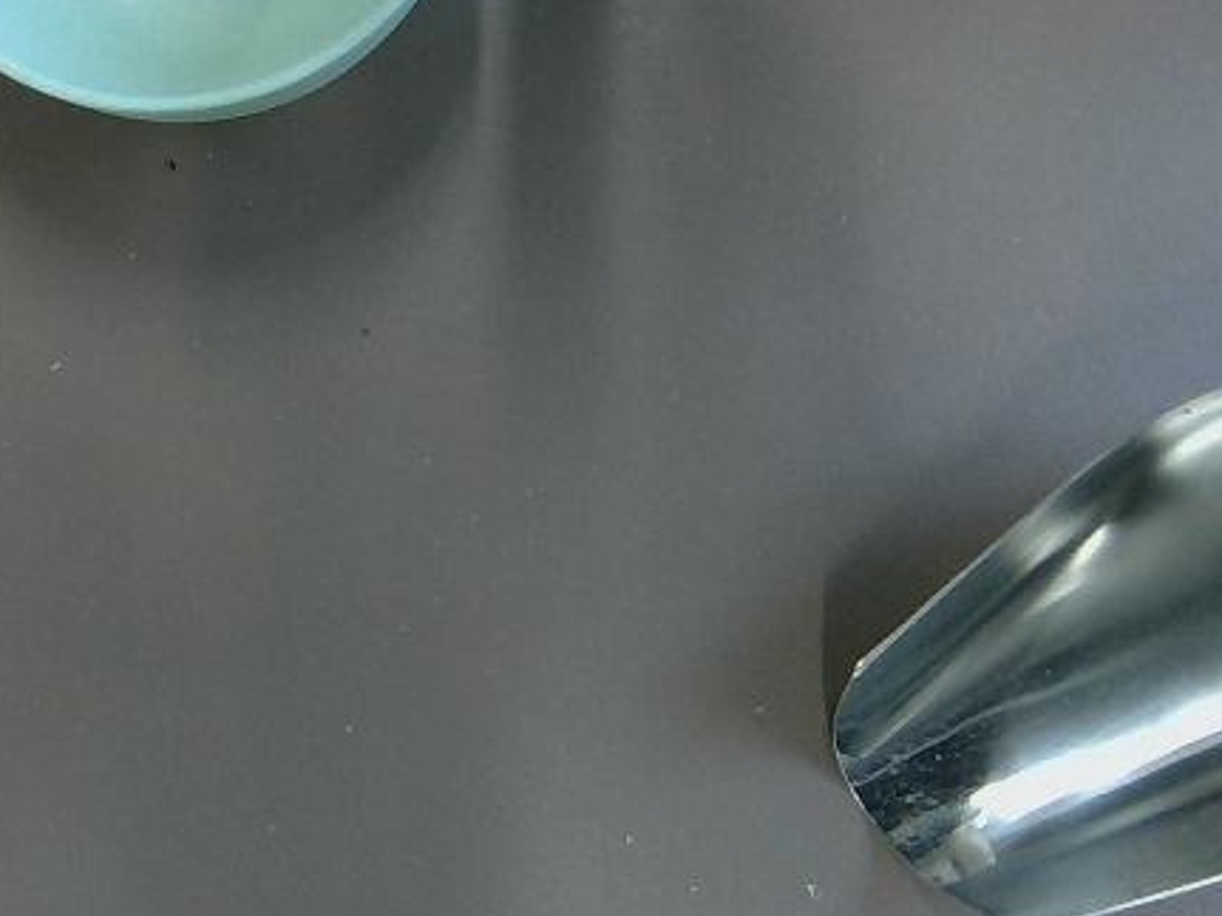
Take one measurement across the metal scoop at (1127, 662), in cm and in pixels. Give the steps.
Actual size ≈ 9.8 cm
Edge pixels: (1072, 480), (1197, 890)
Size in pixels = √((1197 - 1072)² + (890 - 480)²) = 429 px
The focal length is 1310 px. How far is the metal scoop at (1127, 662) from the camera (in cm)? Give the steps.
Distance from the camera = focal length · actual size / size in pixels = 1310 · 9.8 / 429 = 29.9 cm
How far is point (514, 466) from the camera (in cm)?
32.5
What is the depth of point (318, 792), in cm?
32.0
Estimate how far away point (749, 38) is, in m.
0.33
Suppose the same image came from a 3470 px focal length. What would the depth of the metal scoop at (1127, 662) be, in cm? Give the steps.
Distance from the camera = focal length · actual size / size in pixels = 3470 · 9.8 / 429 = 79.3 cm
